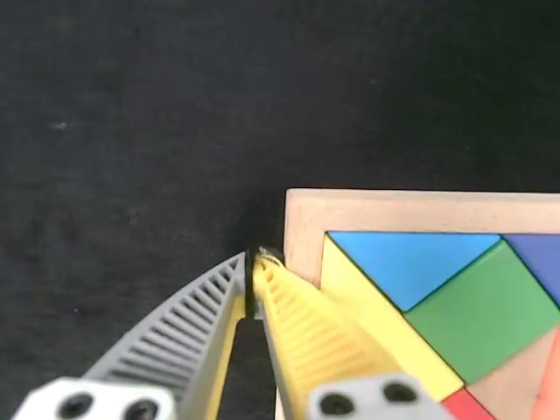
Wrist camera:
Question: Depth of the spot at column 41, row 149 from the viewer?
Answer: 10.1 centimeters.

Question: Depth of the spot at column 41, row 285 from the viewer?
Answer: 11.5 centimeters.

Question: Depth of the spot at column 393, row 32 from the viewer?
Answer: 9.6 centimeters.

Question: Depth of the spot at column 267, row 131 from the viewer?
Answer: 10.2 centimeters.

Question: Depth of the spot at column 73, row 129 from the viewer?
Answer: 10.0 centimeters.

